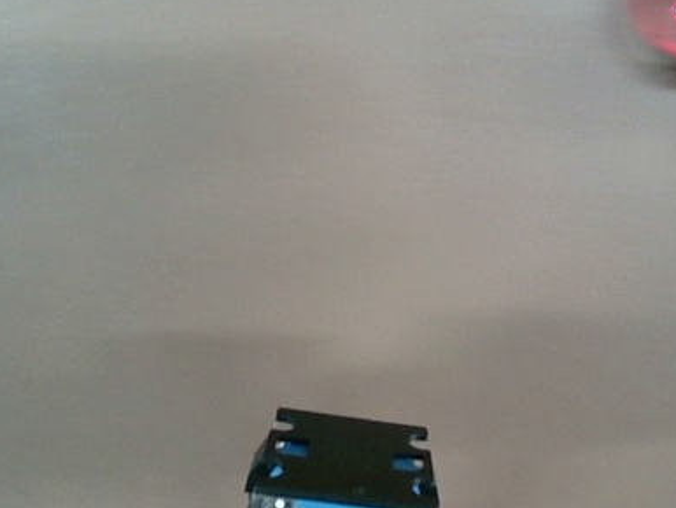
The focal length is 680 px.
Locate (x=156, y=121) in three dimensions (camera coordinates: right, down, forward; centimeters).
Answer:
(-5.1, -3.7, 19.7)

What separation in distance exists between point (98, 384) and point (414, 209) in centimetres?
11.6

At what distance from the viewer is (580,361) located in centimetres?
21.5

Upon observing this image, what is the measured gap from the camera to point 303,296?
21.1 centimetres

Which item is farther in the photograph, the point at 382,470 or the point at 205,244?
the point at 205,244

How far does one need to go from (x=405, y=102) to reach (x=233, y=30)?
50mm

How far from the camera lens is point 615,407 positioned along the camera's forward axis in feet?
0.720

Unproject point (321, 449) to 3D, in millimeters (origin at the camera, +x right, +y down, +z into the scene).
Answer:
(-3, 38, 128)

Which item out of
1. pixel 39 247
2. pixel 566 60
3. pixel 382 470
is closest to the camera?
pixel 382 470

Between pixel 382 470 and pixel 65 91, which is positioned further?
pixel 65 91

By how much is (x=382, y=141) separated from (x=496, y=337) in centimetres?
7.2

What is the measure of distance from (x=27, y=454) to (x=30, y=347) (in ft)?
0.133

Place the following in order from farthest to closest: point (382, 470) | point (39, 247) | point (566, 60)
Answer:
1. point (39, 247)
2. point (566, 60)
3. point (382, 470)

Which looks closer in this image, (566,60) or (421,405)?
(566,60)

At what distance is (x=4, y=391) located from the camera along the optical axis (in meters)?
0.224

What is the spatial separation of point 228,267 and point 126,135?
47mm

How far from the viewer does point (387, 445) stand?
0.431 ft

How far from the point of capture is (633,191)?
0.198 metres

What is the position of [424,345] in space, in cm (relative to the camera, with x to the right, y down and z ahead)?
(2.8, 3.0, 21.5)

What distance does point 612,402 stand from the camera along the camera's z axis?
0.718 ft

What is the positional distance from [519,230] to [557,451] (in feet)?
0.265

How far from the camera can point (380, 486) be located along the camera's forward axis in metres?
0.118

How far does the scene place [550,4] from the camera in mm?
184
